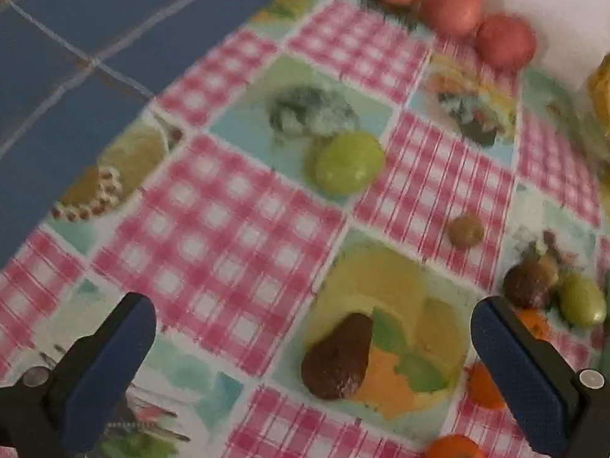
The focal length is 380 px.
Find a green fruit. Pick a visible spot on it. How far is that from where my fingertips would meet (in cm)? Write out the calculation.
Where the fingertips would meet: at (309, 283), depth: about 13.1 cm
Green fruit: at (346, 166), depth: about 23.5 cm
Forward = object depth - fingertip depth = 23.5 - 13.1 = 10.4 cm
Right of the fingertips: about 2.3 cm
Down from the fingertips: about -4.6 cm
Straight-line distance = sqrt(forward^2 + right^2 + down^2) = sqrt(10.4^2 + 2.3^2 + (-4.6)^2) = 11.6 cm
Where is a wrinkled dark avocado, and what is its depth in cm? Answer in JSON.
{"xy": [333, 367], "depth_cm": 17.2}
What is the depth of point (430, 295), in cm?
23.1
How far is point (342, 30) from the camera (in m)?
0.349
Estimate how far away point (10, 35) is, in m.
0.264
